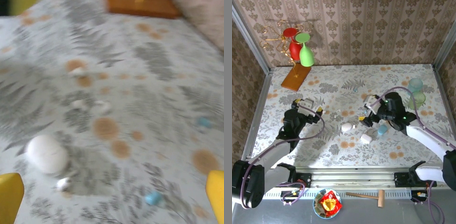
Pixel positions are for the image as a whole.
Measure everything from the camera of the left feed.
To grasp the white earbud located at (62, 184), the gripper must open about 1.9 cm.
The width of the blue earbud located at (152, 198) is 1.5 cm.
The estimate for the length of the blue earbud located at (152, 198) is 2.6 cm.
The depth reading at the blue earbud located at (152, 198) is 24.5 cm.
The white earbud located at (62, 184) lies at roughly 23.6 cm from the camera.
